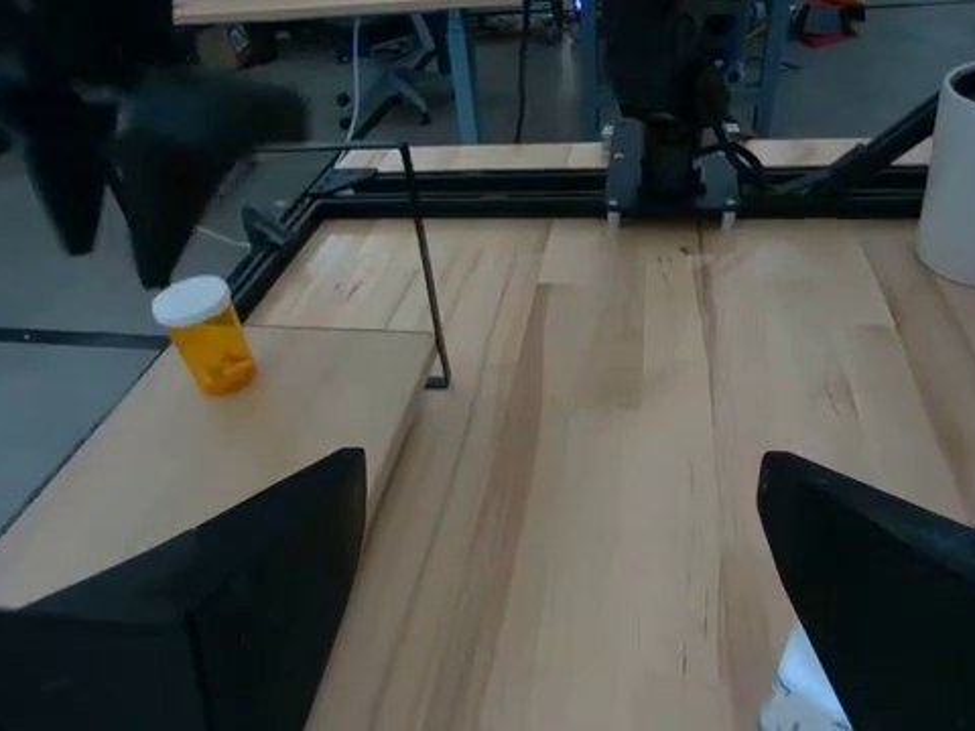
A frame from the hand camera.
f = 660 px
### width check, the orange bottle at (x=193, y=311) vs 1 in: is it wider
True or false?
true

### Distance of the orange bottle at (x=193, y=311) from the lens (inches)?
15.1 in

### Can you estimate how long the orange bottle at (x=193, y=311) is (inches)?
2.9 in

